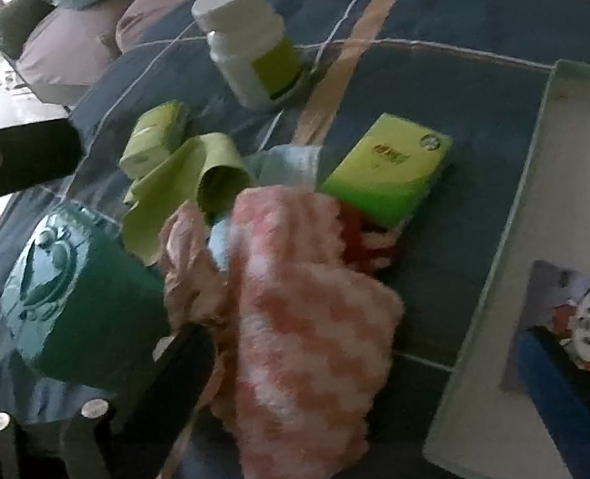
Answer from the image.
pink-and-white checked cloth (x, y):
(304, 327)
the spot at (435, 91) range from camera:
231 mm
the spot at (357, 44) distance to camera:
282 mm
